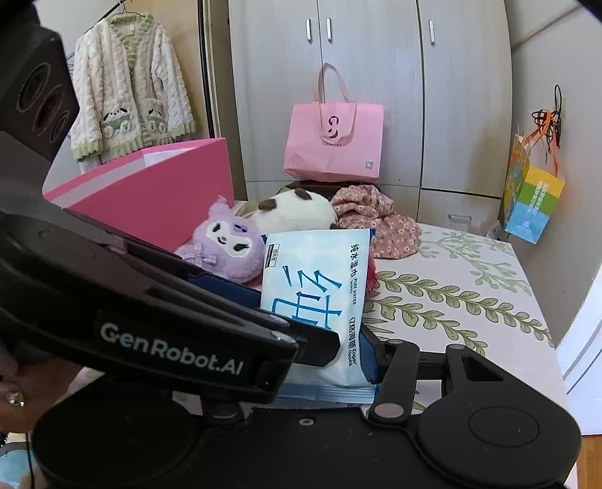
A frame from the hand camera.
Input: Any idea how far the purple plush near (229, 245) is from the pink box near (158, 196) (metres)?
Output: 0.119
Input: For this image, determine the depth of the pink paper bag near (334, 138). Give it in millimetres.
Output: 832
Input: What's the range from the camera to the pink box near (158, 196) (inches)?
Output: 10.8
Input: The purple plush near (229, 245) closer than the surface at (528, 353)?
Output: no
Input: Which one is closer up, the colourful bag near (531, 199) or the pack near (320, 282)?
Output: pack
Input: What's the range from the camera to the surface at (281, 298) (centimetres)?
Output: 15.2
